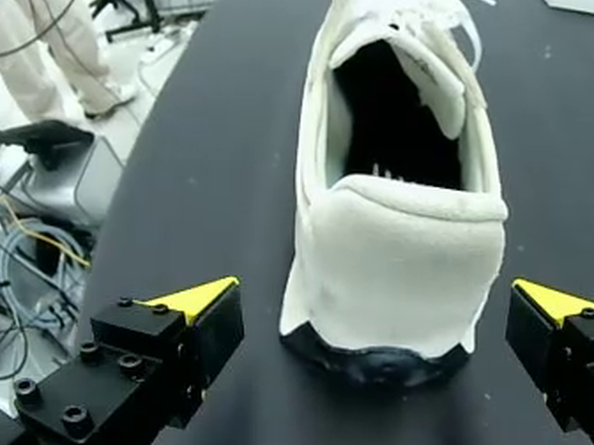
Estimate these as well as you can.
Work out how far the surface at x=501, y=281 is from the camera's viewpoint. Reply in plain English.
Approximately 6.9 in.
How far into the scene is the surface at x=237, y=414, counting from the camera? Reply in plain English.
Looks like 6.4 in.
What's the camera's distance to the surface at x=554, y=168? Reply in plain English.
Its depth is about 8.1 in.
i need the depth for the surface at x=98, y=11
Reply in plain English.
Roughly 70.6 in.
I need to know if the surface at x=320, y=373 is closer than 3 in to the camera.
No.
